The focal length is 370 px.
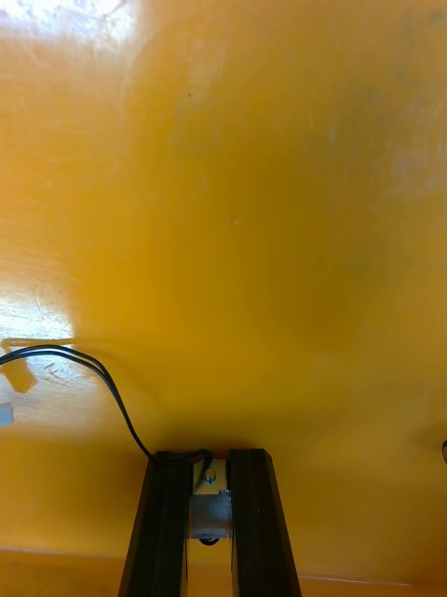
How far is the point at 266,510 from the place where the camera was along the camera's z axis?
3.16 inches

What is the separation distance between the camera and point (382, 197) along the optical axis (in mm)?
68

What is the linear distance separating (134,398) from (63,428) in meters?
0.021

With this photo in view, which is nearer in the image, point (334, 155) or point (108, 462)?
point (334, 155)

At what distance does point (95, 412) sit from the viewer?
89 mm

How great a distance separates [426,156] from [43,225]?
0.071 m

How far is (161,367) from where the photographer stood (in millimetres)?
84

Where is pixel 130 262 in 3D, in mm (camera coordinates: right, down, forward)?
(-16, -5, 72)

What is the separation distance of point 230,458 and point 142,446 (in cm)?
2.3

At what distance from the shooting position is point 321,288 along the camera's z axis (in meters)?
0.076

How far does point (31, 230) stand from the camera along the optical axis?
0.068 meters

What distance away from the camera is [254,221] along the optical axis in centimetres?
6.9

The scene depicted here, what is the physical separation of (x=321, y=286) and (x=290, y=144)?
0.096 ft

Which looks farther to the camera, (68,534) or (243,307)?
(68,534)

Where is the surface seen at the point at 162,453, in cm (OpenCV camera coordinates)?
(-1.4, 4.3, 9.6)

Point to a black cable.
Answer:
(101,373)

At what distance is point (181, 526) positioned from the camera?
0.252 ft
